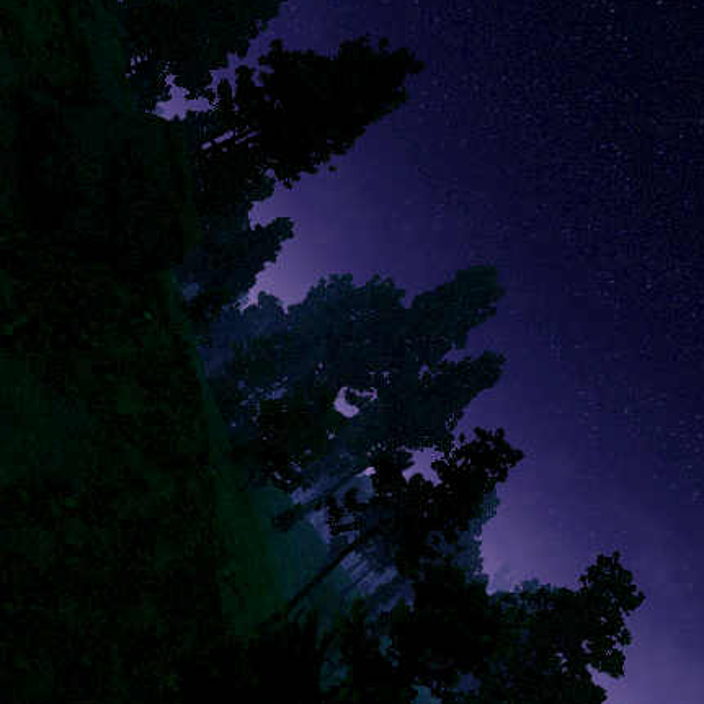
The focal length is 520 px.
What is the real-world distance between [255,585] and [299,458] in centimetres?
3094

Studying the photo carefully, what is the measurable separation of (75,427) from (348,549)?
1263 inches

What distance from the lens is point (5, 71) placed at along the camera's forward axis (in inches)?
424

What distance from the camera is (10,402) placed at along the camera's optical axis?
982cm

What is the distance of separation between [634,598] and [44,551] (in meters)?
71.5

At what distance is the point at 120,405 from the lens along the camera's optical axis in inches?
517

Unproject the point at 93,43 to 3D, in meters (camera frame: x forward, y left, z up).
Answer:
(15.70, 7.93, 9.49)

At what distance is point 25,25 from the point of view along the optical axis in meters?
11.3

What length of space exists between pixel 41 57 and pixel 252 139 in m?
30.0

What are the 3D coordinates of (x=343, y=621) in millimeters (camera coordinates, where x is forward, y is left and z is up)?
(9661, 150, -4796)

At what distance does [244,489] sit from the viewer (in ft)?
179

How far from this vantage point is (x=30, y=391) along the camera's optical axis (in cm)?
1029

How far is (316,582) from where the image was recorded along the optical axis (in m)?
39.1

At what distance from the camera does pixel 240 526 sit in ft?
153

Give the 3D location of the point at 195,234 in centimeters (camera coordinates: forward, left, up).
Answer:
(1614, 488, 367)

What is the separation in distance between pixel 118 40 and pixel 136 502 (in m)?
15.6

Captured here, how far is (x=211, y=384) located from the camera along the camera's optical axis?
72.5 meters
